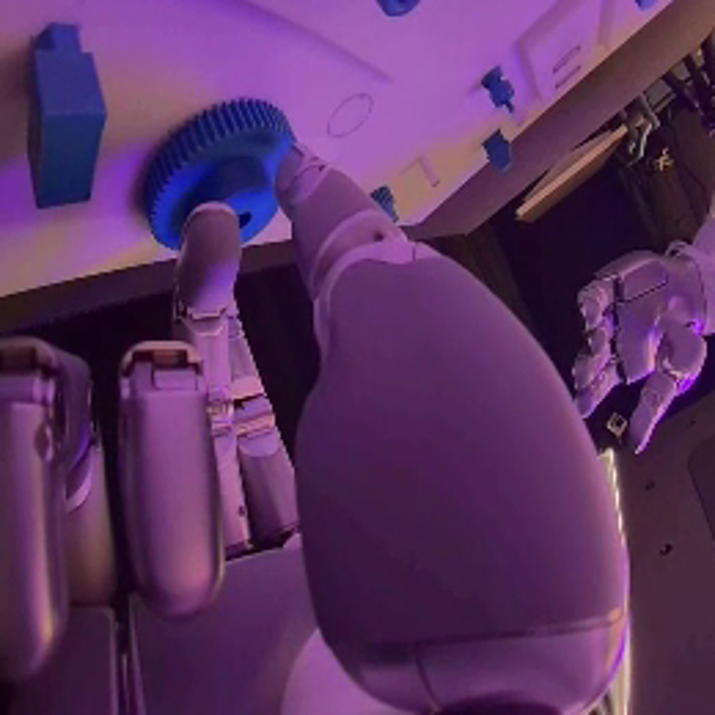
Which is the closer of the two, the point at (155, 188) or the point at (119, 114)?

the point at (119, 114)

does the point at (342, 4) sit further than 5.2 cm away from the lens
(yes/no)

yes

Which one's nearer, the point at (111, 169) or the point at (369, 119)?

the point at (111, 169)

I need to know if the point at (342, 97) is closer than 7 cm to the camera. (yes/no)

no

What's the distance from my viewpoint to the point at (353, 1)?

8.9 cm

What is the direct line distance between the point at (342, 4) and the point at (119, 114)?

6.8 cm

